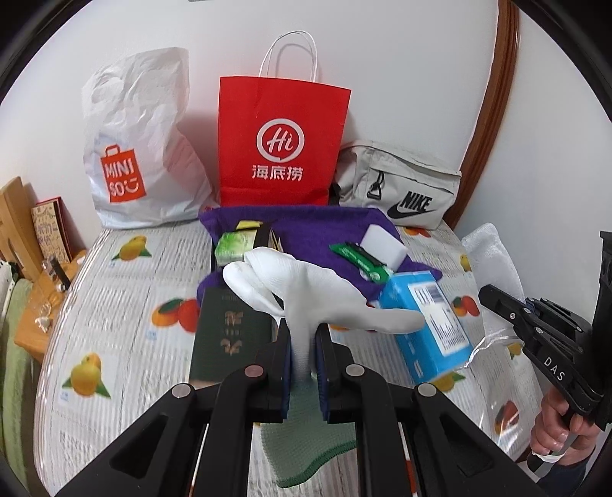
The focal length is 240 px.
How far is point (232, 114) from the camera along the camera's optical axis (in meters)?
0.330

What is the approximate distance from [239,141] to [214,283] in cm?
25.8

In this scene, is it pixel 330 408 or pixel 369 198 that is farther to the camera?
pixel 369 198

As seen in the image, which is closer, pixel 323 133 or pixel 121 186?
pixel 121 186

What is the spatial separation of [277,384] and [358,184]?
48.6 cm

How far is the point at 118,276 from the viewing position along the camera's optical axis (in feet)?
0.981

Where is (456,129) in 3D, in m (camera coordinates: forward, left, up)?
(0.506, -0.467, 0.414)

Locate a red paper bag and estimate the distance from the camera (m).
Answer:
[281, 145], 0.384 m

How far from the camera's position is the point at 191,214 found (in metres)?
0.403

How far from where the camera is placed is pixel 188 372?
23.2 cm

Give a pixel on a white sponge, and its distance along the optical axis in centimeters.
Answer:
[384,244], 38.9 centimeters

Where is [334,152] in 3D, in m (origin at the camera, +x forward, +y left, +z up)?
(0.408, -0.061, 0.215)

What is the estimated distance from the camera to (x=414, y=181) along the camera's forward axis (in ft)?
1.529

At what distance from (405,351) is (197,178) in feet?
1.479

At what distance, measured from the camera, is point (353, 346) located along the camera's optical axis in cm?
29.7

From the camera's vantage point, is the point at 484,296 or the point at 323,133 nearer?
the point at 484,296

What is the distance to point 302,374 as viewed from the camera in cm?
10.3

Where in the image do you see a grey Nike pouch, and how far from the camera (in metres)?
[397, 187], 0.464 metres

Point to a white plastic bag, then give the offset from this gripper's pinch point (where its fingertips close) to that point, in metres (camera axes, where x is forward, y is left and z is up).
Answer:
(141,145), offset (0.125, 0.240, 0.215)

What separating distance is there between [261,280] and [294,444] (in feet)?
0.296

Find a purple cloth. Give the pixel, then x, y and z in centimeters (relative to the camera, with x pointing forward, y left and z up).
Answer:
(317, 229), at (45.9, -3.0, 7.2)

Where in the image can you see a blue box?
[428, 325]

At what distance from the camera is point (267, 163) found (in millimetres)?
406
